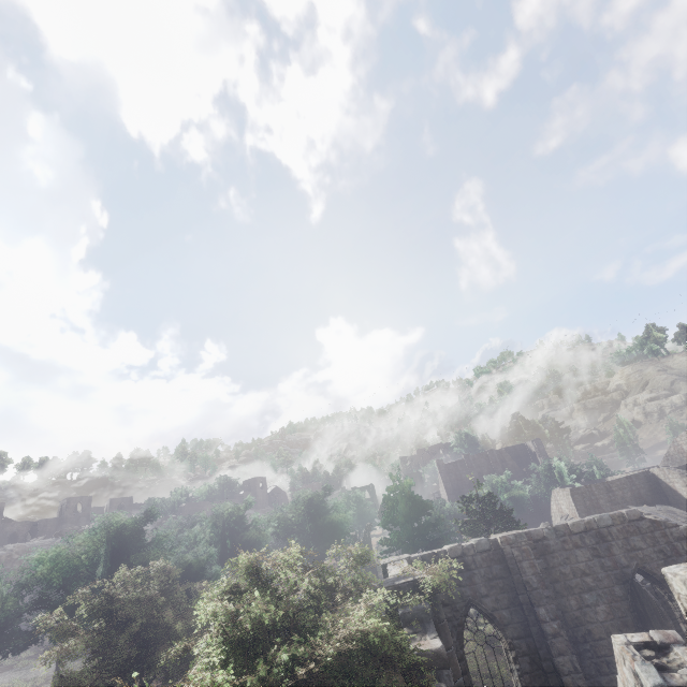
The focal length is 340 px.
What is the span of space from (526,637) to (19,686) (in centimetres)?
4461

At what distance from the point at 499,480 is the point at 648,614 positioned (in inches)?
1668

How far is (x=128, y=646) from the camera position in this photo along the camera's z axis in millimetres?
17844

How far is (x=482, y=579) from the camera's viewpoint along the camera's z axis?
1374cm

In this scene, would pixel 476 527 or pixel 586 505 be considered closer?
pixel 476 527

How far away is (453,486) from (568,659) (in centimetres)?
5152

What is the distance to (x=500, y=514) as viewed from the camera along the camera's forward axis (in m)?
21.4

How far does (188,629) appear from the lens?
20531 mm

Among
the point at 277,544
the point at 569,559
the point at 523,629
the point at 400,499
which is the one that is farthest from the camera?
the point at 277,544

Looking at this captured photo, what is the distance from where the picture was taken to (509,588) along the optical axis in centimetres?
1354

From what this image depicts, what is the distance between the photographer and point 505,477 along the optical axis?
51.4 metres

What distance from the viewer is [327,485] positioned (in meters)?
45.7

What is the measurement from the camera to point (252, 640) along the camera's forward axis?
7363 millimetres

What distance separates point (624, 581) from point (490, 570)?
5.05 metres

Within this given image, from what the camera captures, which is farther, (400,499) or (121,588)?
(400,499)

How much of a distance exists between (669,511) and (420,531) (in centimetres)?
2585

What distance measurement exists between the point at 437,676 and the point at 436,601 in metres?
2.25

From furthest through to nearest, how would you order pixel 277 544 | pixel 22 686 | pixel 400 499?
pixel 277 544
pixel 22 686
pixel 400 499

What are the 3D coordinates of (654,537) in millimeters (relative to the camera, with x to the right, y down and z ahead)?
(12623, 7870, 13953)

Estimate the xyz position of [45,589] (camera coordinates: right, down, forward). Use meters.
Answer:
(-25.01, 20.69, 28.84)

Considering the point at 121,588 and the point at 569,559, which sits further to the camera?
the point at 121,588

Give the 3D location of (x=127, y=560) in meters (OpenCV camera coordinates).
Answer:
(-18.96, 19.05, 30.11)

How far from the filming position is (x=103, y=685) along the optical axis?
16906mm
